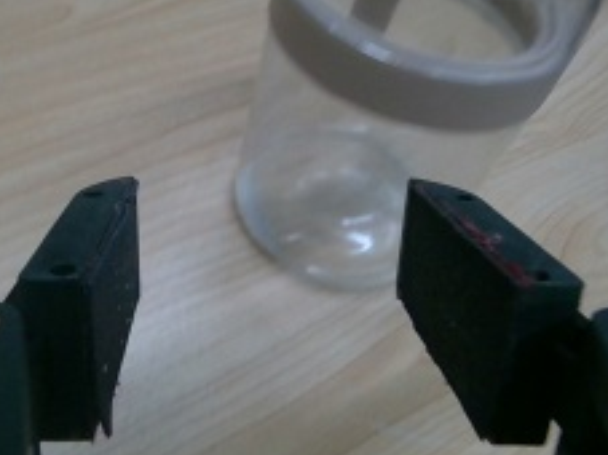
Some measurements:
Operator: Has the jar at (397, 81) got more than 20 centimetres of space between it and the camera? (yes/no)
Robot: No.
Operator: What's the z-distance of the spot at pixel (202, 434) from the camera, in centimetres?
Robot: 16.4 centimetres.
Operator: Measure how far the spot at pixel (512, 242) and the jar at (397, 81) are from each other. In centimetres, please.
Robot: 7.8 centimetres.
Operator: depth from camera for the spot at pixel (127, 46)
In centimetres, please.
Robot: 25.6 centimetres.
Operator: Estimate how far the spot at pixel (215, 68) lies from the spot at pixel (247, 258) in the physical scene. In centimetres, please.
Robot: 10.5 centimetres.
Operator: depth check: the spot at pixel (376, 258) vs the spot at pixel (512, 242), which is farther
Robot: The spot at pixel (376, 258).
